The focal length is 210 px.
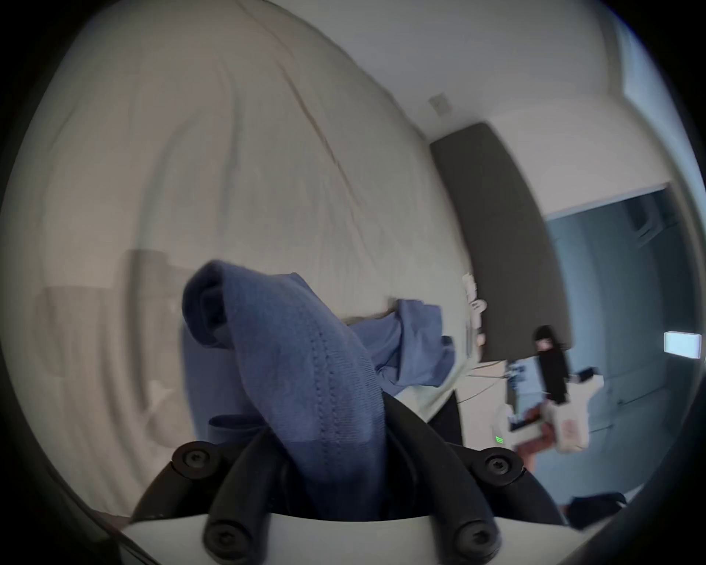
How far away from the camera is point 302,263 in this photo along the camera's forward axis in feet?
0.800

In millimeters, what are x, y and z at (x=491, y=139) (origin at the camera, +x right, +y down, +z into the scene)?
(852, -888, 905)

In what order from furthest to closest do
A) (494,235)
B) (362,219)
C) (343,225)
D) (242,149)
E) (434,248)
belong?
(494,235) > (434,248) > (362,219) > (343,225) > (242,149)

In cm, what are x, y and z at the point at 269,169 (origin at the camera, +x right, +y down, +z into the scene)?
(-10.8, -14.7, 23.0)

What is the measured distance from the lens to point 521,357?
735 mm

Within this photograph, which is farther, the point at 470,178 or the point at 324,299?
the point at 470,178

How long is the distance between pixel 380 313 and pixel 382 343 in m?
0.072

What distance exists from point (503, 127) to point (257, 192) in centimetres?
159.6

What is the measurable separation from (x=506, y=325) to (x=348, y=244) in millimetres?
927

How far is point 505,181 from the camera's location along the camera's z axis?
33.75 inches

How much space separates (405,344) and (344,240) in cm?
18.1

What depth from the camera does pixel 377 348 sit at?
0.265m

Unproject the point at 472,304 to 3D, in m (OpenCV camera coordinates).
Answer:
(0.551, 0.098, 0.869)

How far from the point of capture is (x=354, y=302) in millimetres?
298

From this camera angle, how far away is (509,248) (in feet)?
2.755

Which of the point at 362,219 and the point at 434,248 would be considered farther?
the point at 434,248

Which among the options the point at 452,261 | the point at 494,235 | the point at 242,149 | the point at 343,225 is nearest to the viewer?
the point at 242,149

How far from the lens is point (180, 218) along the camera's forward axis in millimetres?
145

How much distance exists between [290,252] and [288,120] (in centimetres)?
24.2

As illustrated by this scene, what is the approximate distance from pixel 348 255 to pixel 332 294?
7.2 cm

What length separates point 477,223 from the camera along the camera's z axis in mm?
966

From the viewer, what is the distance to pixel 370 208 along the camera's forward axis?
391 mm

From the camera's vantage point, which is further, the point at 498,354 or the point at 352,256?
the point at 498,354
